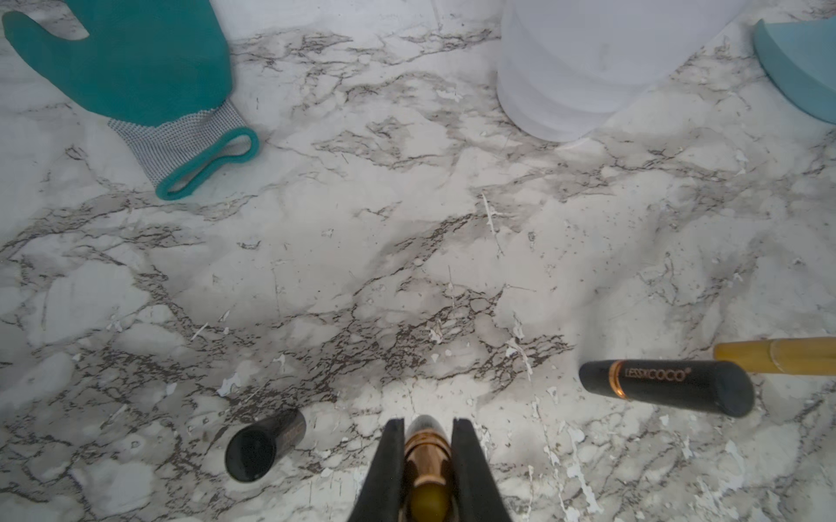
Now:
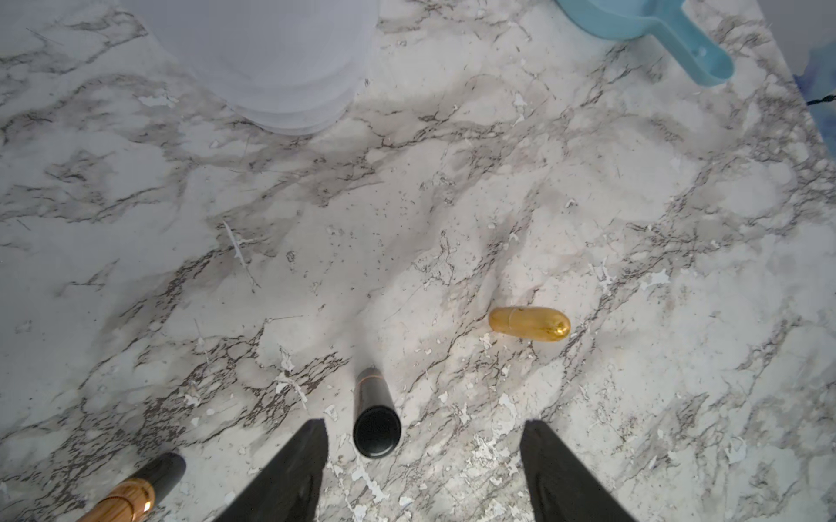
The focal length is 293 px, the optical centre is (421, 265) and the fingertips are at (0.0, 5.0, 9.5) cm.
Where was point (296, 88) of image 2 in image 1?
[619, 86]
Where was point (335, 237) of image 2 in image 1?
[570, 231]
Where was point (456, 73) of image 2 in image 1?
[682, 122]
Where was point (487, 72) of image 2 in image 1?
[709, 127]
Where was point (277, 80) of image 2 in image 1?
[621, 75]
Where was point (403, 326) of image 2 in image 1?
[626, 331]
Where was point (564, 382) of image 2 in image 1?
[801, 454]
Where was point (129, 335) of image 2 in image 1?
[397, 263]
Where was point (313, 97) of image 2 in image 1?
[615, 101]
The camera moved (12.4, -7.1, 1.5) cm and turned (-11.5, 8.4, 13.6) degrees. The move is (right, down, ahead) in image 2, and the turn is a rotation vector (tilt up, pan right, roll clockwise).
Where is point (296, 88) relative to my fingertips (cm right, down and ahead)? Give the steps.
In image 1: (619, 86)
Lens distortion: small
Corrected for the turn = (619, 86) rotated by (11.5, -8.4, -13.6) degrees = (532, -31)
Parallax in x = 532 - 296 = 236 px
Pixels from centre = 532 - 421 = 111 px
Depth = (focal length × move right - pixels from centre × move ahead) / parallax = (293 × 12.4 - 111 × 1.5) / 236 = (3633.2 - 166.5) / 236 = 3466.7 / 236 = 14.7 cm
Right of the camera ≈ -6.3 cm
Down from the camera ≈ -8.3 cm
From the fingertips = (right, down, depth) - fingertips = (-6.3, -8.3, 14.7) - (0.0, 5.0, 9.5) = (-6.3, -13.3, 5.2) cm
Would the fingertips close on that exact spot? no
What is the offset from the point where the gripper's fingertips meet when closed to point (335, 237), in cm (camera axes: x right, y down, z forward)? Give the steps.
In image 1: (570, 231)
Lens distortion: small
Corrected for the turn = (570, 231) rotated by (11.5, -8.4, -13.6) degrees = (507, 144)
Parallax in x = 507 - 335 = 172 px
Pixels from centre = 507 - 421 = 86 px
Depth = (focal length × move right - pixels from centre × move ahead) / parallax = (293 × 12.4 - 86 × 1.5) / 172 = (3633.2 - 129) / 172 = 3504.2 / 172 = 20.4 cm
Right of the camera = (x - centre x) × depth / focal length = (335 - 421) × 20.4 / 293 = -6.0 cm
Down from the camera = (y - centre y) × depth / focal length = (237 - 265) × 20.4 / 293 = -1.9 cm
From the fingertips = (right, down, depth) - fingertips = (-6.0, -1.9, 20.4) - (0.0, 5.0, 9.5) = (-6.0, -6.9, 10.9) cm
Would the fingertips close on that exact spot? no
